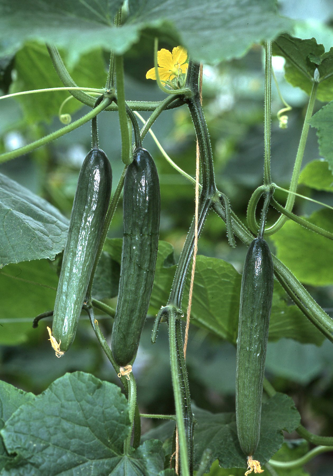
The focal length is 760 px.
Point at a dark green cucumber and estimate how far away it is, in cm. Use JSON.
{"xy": [135, 254], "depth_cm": 55.7}
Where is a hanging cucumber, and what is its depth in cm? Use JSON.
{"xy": [253, 342], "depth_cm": 56.0}
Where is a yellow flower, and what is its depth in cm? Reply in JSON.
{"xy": [169, 64], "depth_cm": 59.8}
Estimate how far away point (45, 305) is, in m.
0.817
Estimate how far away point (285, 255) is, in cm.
84.1
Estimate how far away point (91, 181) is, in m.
0.561
